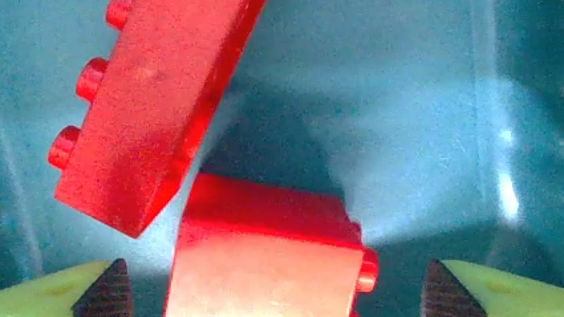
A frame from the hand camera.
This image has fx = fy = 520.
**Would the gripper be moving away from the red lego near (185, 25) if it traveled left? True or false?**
false

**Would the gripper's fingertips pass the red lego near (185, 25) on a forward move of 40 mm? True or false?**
true

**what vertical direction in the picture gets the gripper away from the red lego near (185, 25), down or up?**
down

